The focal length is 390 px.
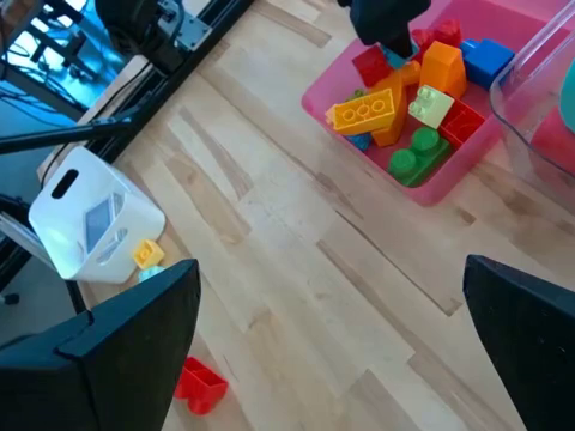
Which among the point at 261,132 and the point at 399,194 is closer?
the point at 399,194

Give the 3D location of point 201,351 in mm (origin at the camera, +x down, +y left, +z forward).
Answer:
(162, 102, 469)

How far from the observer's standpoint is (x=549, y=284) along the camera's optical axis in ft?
0.283

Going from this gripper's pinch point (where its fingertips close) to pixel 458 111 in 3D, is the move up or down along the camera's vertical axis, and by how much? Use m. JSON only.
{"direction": "up", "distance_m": 0.119}

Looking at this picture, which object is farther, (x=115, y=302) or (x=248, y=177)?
(x=248, y=177)

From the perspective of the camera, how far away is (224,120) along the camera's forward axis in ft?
1.949

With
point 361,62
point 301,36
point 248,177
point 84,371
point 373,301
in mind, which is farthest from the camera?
point 301,36

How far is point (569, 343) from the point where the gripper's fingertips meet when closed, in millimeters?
54

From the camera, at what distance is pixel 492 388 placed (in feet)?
1.030

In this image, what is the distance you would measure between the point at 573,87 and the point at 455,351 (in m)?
0.227

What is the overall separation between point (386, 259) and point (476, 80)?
0.212 meters

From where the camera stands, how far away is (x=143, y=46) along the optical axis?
24.02 inches

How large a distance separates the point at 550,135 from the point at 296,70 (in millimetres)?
360

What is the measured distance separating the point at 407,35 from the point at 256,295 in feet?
1.055

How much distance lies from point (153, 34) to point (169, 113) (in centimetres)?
12.3

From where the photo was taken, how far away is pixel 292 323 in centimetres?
42.3

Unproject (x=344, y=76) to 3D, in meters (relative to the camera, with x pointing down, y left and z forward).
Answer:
(-0.161, -0.066, 0.448)

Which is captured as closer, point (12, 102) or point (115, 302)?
point (115, 302)

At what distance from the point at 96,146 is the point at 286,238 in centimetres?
42.7

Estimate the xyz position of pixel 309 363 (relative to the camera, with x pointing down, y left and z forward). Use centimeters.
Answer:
(15.2, -2.3, 39.9)

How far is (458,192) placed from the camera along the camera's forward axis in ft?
1.259

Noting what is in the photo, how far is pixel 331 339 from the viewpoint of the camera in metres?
0.397

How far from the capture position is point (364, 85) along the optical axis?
1.424 feet

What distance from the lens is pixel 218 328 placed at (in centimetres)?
46.9

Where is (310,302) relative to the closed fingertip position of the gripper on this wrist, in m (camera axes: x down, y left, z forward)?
(0.075, -0.010, 0.313)

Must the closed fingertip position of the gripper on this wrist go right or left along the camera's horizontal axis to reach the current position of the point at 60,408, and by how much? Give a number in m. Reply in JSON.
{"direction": "left", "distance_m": 0.047}

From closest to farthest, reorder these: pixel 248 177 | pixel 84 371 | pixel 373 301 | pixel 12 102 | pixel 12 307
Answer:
pixel 84 371 → pixel 373 301 → pixel 248 177 → pixel 12 102 → pixel 12 307
